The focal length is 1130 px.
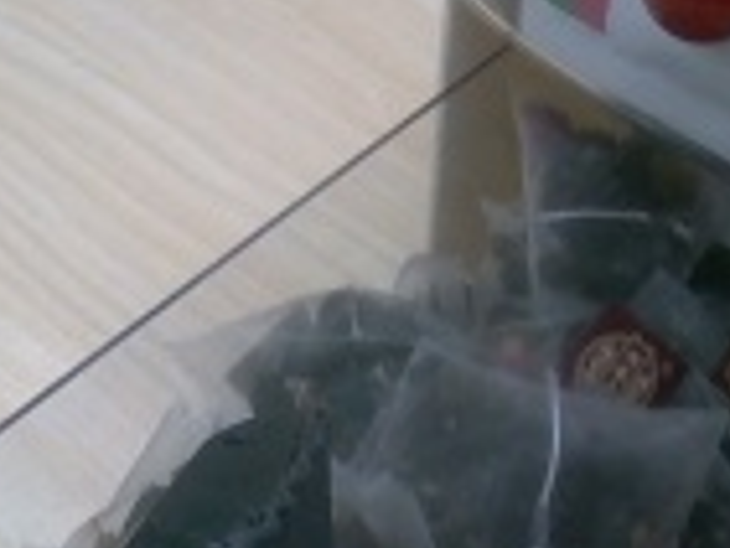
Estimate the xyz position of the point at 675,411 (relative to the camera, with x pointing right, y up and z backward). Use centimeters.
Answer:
(5.4, -2.3, -18.7)

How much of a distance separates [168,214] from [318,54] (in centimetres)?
9.2

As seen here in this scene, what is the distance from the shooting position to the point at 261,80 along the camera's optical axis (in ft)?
1.217

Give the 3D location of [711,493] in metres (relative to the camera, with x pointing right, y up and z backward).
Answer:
(0.058, -0.037, -0.180)

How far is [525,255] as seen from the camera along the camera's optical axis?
0.677 ft

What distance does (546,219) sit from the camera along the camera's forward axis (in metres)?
0.204

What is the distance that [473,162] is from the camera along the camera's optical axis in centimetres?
22.3

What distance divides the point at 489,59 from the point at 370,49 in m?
0.182

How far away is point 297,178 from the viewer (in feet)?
1.097

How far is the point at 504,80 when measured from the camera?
8.39 inches

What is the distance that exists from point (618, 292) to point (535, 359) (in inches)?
0.93

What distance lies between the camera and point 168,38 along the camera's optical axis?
0.387m

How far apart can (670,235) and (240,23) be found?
22.7 cm

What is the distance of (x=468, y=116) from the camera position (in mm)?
220

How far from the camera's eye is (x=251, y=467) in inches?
3.49

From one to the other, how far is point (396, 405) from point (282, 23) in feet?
0.762

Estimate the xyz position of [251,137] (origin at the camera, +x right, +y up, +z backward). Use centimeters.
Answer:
(-3.2, 4.0, -34.7)
